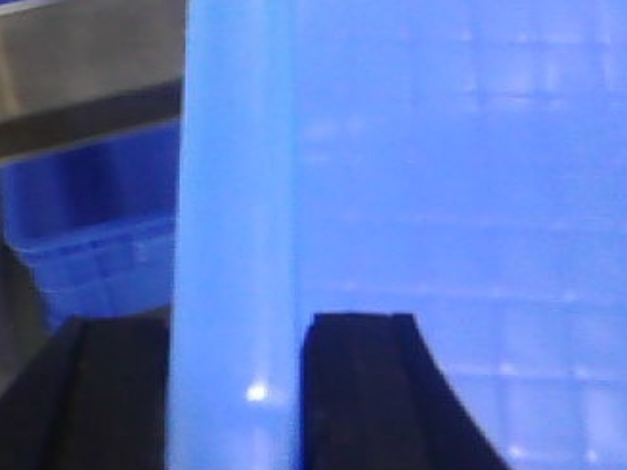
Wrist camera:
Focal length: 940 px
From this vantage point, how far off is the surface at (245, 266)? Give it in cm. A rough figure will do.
11 cm
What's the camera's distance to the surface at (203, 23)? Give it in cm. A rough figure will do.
13 cm
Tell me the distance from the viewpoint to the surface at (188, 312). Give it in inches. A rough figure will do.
4 in
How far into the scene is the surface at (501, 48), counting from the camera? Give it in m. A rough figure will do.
0.31 m
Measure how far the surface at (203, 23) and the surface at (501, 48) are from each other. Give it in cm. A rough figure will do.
20 cm
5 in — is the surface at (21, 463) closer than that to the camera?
yes
